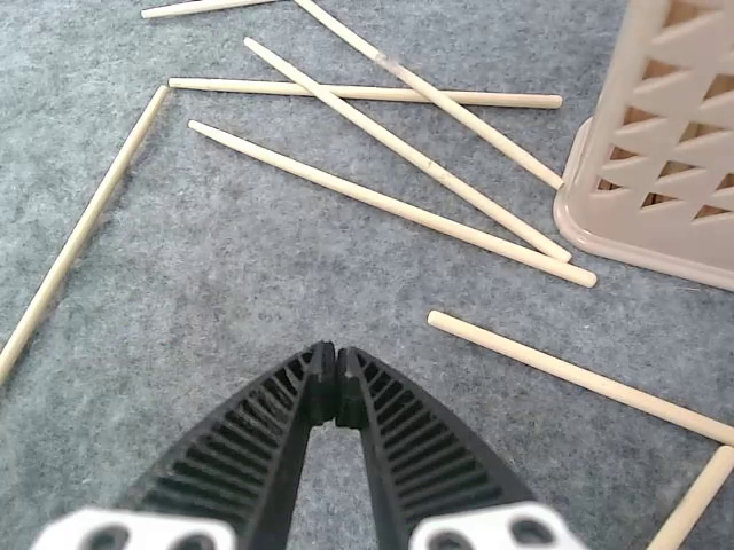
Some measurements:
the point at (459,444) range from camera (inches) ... 3.6
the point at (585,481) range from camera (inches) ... 6.2
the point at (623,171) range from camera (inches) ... 6.3
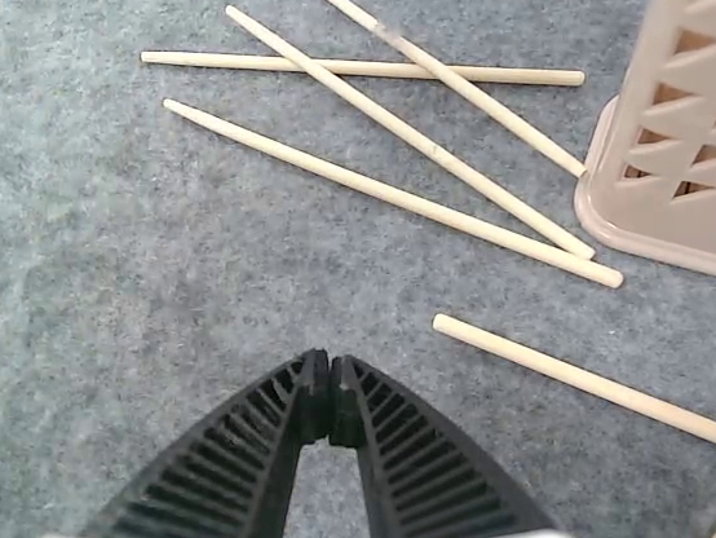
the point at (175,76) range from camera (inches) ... 10.5
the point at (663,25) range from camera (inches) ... 5.0
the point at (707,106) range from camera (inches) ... 5.4
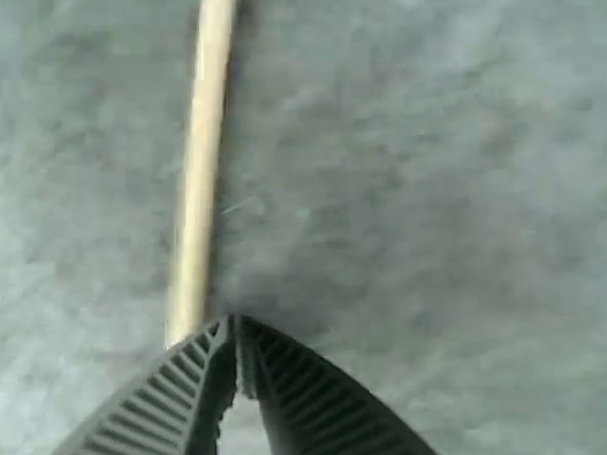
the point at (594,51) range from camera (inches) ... 4.1
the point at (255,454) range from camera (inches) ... 5.1
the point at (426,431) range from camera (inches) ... 5.0
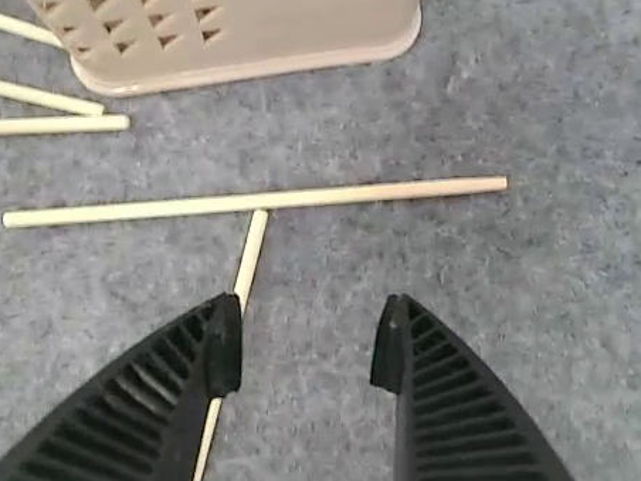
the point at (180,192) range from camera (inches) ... 9.8
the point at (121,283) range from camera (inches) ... 9.6
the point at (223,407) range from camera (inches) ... 9.3
